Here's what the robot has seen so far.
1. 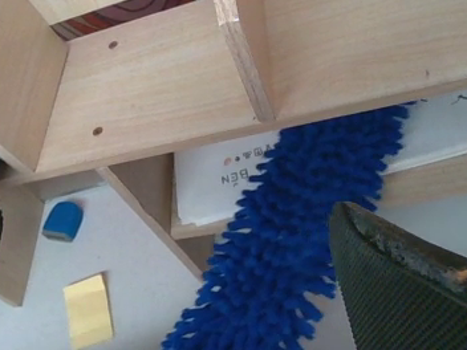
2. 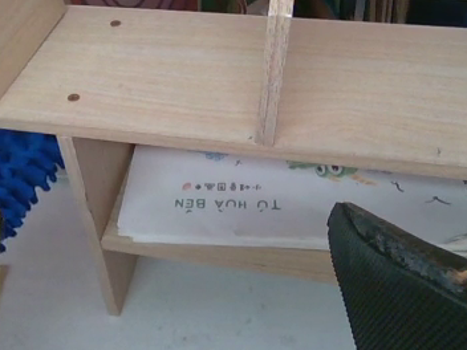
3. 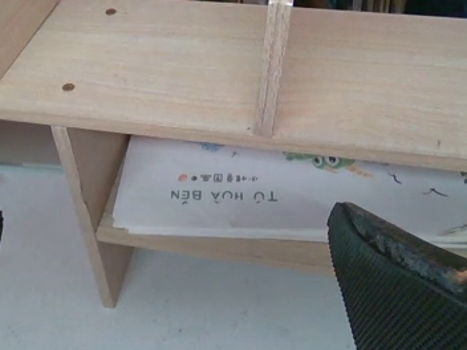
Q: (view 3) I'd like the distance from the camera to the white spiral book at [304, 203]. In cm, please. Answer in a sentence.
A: It's roughly 42.0 cm from the lens.
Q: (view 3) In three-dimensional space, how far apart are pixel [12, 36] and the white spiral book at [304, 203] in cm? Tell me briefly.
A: Roughly 25.0 cm in a straight line.
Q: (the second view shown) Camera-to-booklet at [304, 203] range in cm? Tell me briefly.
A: Estimated at 42.9 cm.
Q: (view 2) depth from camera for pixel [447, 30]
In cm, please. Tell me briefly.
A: Around 40.1 cm.
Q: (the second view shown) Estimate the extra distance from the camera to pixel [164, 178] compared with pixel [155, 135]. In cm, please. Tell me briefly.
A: About 12.2 cm.
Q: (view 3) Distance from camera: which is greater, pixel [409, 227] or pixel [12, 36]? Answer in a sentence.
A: That would be pixel [409, 227].
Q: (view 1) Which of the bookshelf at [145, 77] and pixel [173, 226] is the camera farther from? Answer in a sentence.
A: Pixel [173, 226], it's more distant.
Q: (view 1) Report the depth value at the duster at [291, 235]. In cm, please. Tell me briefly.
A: 40.0 cm or so.
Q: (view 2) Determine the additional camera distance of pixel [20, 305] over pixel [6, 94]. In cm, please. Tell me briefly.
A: Around 16.5 cm, I think.
